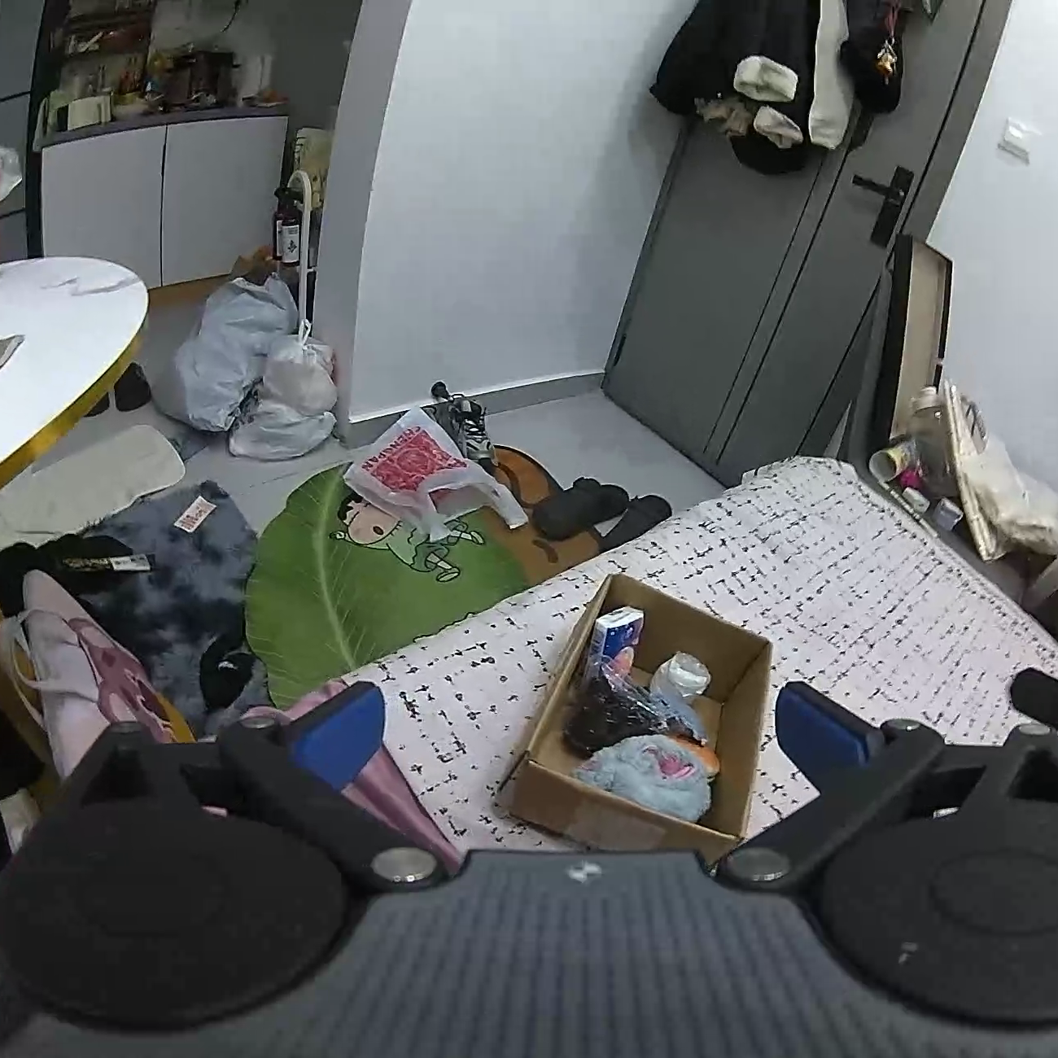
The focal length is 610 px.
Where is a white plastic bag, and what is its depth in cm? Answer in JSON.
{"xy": [414, 475], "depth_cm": 122.8}
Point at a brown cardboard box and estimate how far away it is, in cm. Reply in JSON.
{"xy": [549, 798], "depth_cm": 36.7}
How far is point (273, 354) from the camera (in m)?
1.199
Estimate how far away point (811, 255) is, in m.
1.316
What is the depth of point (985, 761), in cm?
7.7
